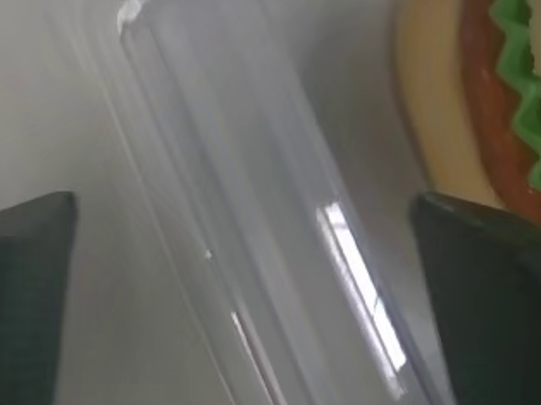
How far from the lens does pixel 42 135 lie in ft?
0.39

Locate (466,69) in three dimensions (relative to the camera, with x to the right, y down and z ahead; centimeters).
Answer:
(3.8, -2.6, 13.6)

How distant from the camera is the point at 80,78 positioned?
12.4cm

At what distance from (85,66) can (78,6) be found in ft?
0.04

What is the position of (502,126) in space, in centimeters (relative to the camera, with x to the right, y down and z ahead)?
(4.4, -1.5, 13.3)

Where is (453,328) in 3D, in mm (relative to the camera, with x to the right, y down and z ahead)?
(26, 18, 100)

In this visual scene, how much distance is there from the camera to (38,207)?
0.10 m

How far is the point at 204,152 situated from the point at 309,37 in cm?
3.5

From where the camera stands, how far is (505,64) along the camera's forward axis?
0.13 meters

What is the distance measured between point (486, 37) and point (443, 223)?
0.160ft

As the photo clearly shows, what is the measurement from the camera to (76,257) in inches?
4.59

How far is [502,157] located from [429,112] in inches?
0.71

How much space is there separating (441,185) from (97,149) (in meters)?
0.07

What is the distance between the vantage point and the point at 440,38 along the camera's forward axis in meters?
0.14

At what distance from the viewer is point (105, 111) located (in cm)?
12.5

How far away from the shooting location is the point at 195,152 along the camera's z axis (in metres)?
0.13

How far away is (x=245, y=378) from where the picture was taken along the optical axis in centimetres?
12.3
